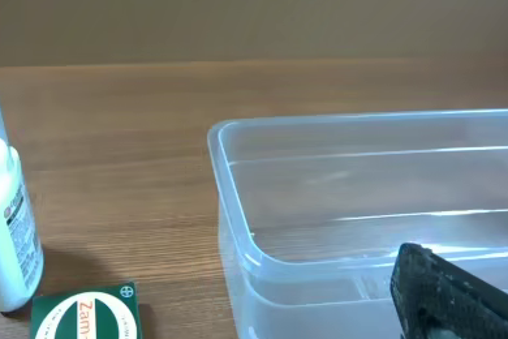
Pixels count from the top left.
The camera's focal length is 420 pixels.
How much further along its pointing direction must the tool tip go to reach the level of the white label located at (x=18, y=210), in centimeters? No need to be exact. around 13 centimeters
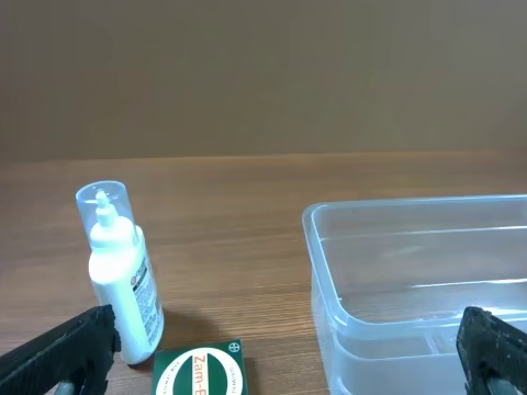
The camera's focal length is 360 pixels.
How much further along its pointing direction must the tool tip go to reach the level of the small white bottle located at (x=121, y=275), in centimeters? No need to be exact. around 11 centimeters
